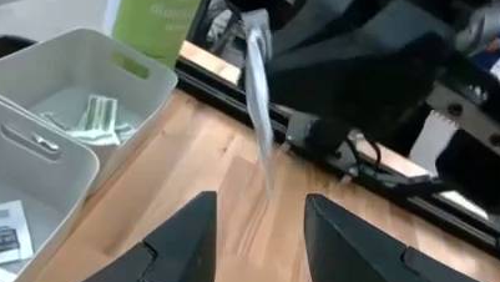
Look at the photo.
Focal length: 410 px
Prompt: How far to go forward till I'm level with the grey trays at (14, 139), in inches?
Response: roughly 9.0 in

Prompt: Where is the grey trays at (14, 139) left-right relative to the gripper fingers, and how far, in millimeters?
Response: left 194 mm

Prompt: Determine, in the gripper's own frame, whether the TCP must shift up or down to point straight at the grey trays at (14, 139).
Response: down

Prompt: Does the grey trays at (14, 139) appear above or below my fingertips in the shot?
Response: above

